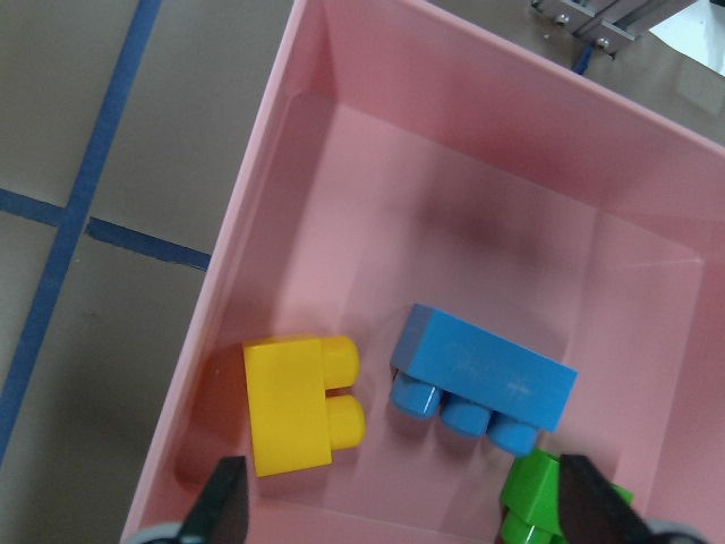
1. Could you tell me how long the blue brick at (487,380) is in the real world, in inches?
Around 3.9 in long.
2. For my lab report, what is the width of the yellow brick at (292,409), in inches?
Approximately 2.2 in.
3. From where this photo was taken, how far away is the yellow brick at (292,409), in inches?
About 10.1 in from the camera.
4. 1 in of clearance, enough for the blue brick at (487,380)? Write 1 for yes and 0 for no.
0
